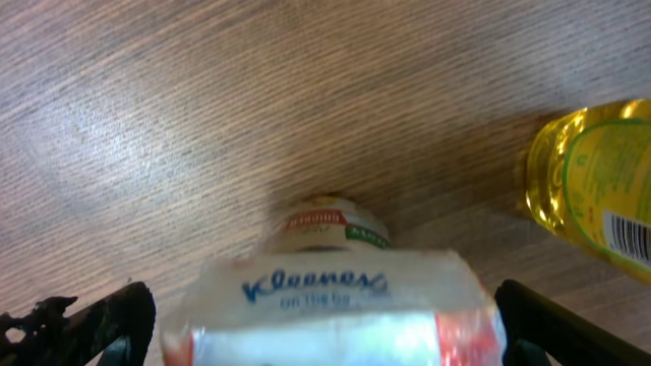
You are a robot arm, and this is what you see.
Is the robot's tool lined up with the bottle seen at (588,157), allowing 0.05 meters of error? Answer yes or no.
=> No
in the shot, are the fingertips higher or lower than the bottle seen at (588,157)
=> Lower
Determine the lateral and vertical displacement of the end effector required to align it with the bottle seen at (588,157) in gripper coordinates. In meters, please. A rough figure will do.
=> 0.10 meters right and 0.03 meters up
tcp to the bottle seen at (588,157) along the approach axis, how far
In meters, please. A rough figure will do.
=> 0.04 meters
